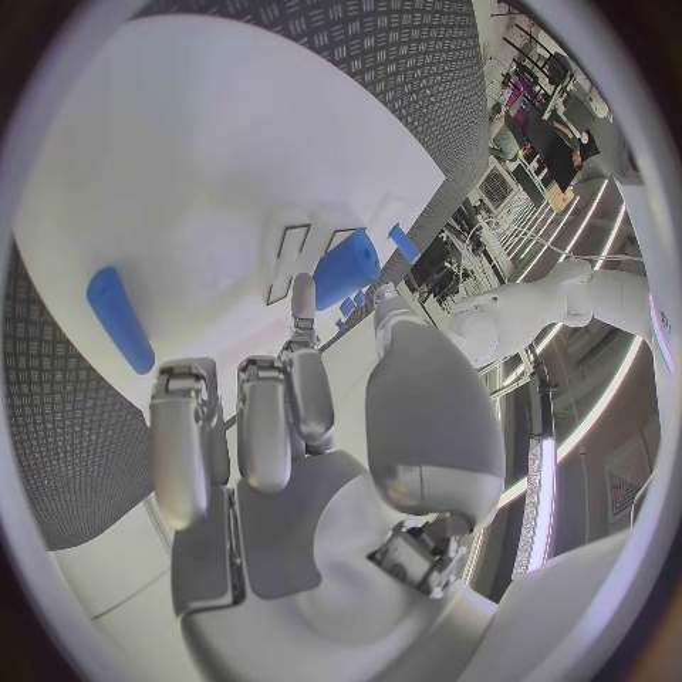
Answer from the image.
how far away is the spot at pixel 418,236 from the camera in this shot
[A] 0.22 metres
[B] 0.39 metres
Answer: B
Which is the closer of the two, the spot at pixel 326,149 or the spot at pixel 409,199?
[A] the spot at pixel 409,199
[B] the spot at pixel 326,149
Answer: B
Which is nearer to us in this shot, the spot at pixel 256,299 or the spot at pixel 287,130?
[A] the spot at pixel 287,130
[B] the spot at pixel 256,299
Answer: A
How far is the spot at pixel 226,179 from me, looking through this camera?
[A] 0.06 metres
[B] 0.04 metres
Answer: A
